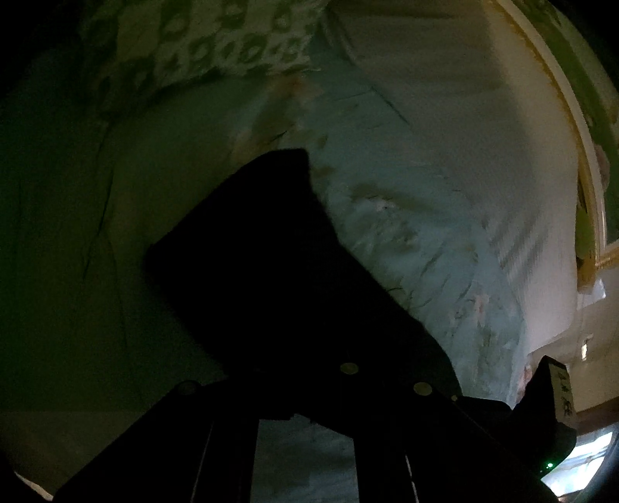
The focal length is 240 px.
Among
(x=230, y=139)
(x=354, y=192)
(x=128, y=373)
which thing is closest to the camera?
(x=128, y=373)

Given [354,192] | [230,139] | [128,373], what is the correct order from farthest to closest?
[354,192], [230,139], [128,373]

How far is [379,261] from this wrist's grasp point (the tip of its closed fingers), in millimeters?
211

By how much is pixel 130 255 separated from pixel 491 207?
593mm

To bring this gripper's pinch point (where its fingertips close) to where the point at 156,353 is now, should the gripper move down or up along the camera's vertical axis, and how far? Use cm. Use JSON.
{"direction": "down", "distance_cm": 3.6}

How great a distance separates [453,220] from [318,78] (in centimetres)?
38.2

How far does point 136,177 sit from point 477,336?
0.593 metres

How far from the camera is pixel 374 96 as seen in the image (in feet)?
1.215

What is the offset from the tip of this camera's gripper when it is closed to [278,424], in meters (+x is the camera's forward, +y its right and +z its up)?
(0.058, -0.027, -0.125)

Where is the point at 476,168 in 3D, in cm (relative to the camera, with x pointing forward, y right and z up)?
(36.7, 34.3, 18.1)

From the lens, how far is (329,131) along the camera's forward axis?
32.0 cm

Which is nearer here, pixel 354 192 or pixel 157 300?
pixel 157 300

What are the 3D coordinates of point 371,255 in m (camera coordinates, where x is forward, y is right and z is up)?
(0.309, 0.086, 0.004)

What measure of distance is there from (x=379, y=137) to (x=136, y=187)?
37.9 centimetres

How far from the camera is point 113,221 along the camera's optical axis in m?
0.148

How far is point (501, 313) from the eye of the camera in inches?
17.26

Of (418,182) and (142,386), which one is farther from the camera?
(418,182)

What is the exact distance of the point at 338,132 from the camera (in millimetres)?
329

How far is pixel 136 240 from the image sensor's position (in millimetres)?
157

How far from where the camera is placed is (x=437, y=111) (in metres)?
0.347

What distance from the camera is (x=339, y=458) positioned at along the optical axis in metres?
0.205

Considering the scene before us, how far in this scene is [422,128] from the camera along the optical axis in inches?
15.32

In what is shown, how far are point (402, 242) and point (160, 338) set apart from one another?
13.33 inches

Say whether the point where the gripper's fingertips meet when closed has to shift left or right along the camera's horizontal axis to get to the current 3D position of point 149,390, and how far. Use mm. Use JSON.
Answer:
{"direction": "left", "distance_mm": 116}

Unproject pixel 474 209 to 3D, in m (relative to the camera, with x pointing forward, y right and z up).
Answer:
(0.419, 0.364, 0.106)

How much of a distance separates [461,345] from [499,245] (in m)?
0.255
